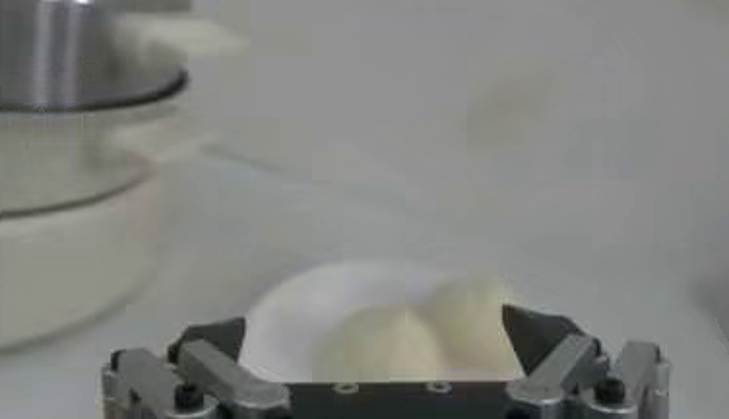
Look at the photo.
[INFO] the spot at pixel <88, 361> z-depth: 0.363 m.
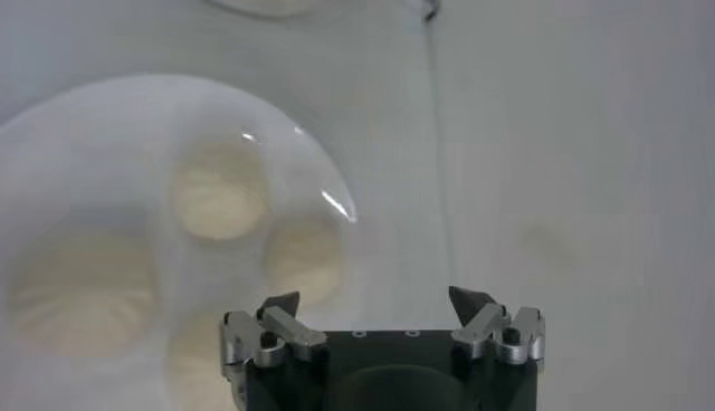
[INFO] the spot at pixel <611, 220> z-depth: 0.387 m.
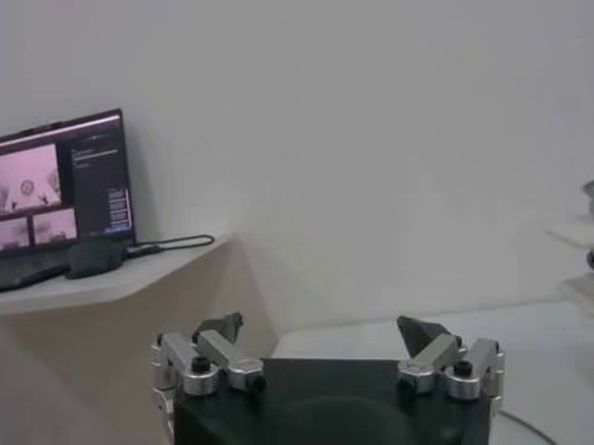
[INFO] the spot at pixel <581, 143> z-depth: 0.613 m.
